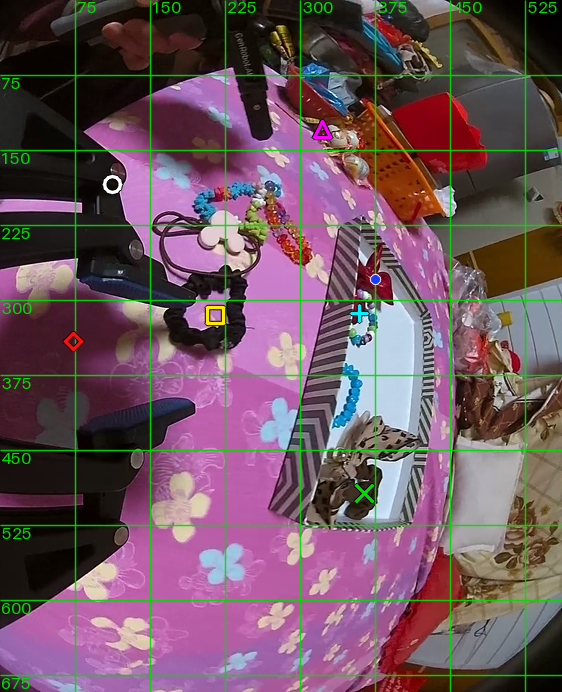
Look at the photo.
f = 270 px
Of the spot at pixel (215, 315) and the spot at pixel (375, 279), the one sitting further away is the spot at pixel (375, 279).
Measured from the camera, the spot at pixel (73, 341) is 12.0 centimeters away.
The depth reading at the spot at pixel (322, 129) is 35.6 centimeters.
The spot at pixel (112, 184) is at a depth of 6.2 centimeters.
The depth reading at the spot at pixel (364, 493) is 19.9 centimeters.
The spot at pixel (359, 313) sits 26.7 centimeters from the camera.
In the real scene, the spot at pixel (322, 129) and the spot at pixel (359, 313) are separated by 37.3 centimeters, point to point.
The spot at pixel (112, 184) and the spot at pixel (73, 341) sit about 9.1 centimeters from each other.
